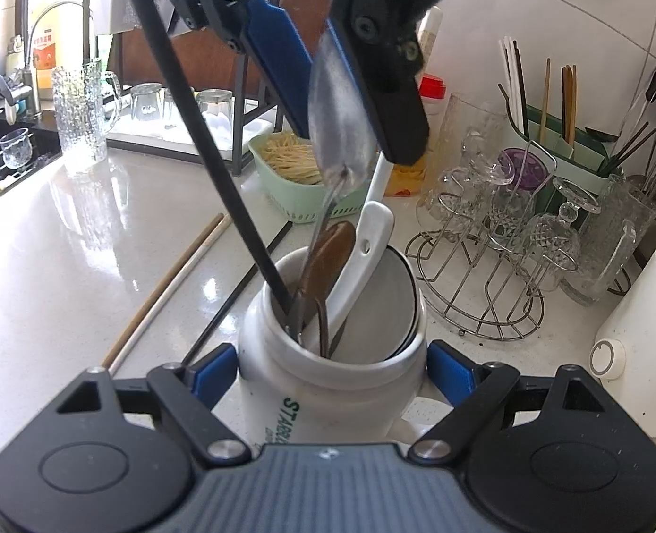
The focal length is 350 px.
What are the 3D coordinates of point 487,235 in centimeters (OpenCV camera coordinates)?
(18.1, -3.5, 36.8)

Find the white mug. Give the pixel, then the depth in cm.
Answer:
(325, 397), 10.9 cm

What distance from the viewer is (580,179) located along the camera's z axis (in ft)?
1.150

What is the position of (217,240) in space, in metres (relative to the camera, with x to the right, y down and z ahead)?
(-0.112, -0.026, 0.343)

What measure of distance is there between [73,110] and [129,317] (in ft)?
1.146

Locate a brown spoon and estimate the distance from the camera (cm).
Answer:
(331, 251), 11.6 cm

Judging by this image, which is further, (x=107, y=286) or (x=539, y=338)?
(x=539, y=338)

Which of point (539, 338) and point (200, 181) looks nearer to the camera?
point (539, 338)

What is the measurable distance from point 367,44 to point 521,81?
0.376 metres

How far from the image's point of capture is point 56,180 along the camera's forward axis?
15.13 inches

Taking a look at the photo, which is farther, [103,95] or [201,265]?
[103,95]

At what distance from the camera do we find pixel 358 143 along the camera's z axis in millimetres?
105

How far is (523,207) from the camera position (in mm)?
314

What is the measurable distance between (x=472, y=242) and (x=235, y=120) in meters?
0.328

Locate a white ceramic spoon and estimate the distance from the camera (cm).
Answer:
[372,227], 12.0 cm

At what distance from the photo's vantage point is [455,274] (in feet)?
1.181

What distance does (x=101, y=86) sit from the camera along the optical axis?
39.0cm

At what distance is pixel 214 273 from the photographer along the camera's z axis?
308 millimetres

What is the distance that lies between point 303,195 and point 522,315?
26.0 centimetres

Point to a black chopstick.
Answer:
(212, 161)

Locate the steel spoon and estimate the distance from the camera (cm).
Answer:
[341,132], 10.5 cm

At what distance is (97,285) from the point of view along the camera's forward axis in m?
0.270
